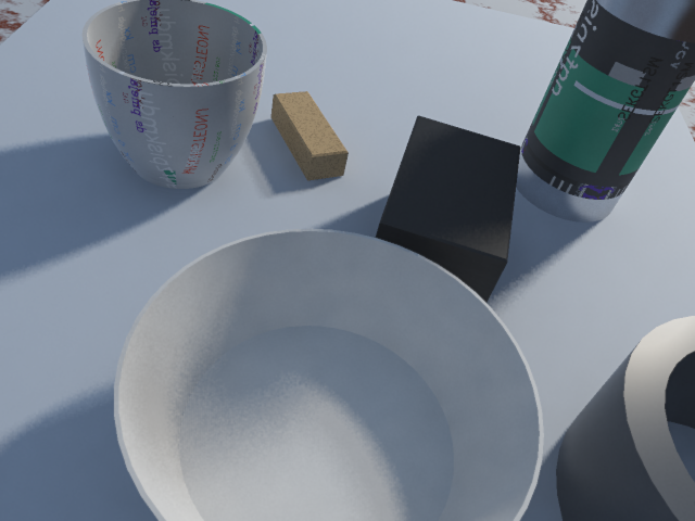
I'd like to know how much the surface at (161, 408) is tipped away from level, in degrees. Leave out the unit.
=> 66
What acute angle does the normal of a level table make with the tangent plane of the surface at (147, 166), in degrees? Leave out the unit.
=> 21
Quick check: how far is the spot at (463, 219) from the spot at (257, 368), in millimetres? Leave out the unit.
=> 90
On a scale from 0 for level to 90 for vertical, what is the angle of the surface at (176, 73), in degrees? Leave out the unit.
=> 76
